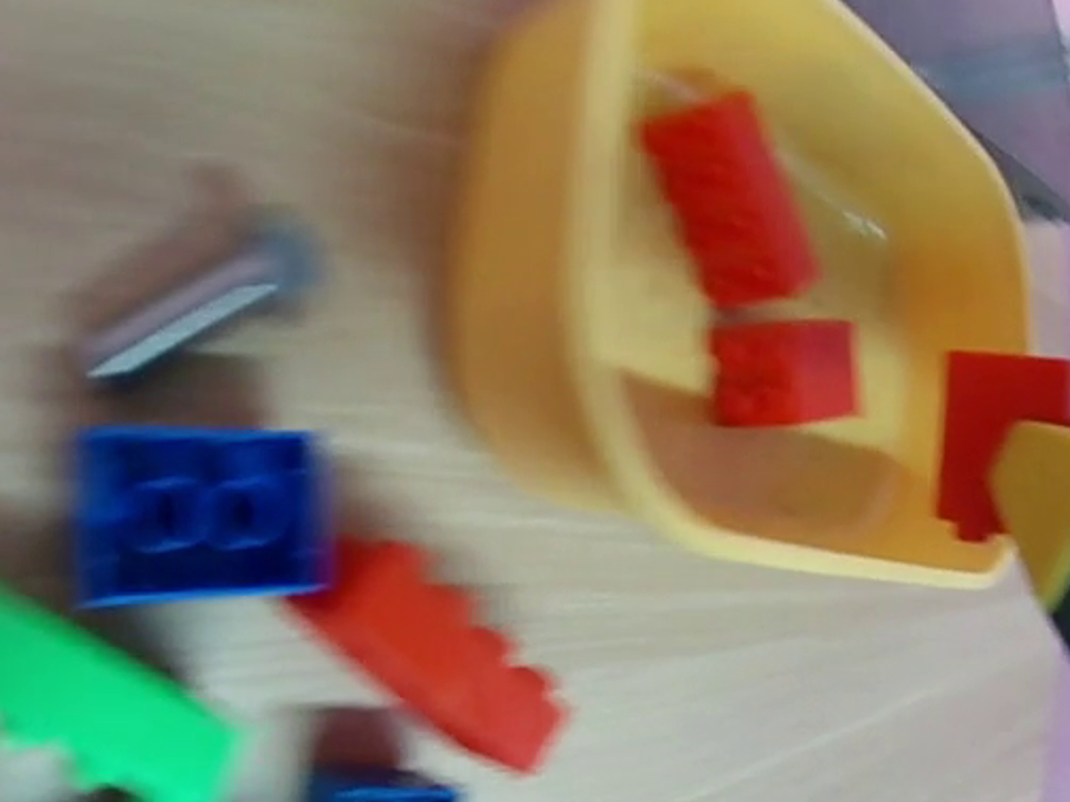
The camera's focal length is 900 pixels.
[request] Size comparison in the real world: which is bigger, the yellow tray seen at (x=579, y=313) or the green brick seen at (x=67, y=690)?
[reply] yellow tray
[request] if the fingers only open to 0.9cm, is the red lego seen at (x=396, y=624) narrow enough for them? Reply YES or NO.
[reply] NO
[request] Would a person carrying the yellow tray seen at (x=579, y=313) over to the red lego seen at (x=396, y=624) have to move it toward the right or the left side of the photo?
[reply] left
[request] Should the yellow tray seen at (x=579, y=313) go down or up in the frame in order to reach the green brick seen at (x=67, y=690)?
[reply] down
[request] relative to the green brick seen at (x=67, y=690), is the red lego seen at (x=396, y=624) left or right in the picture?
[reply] right
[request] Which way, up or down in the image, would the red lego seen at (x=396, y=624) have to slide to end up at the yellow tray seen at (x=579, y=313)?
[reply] up
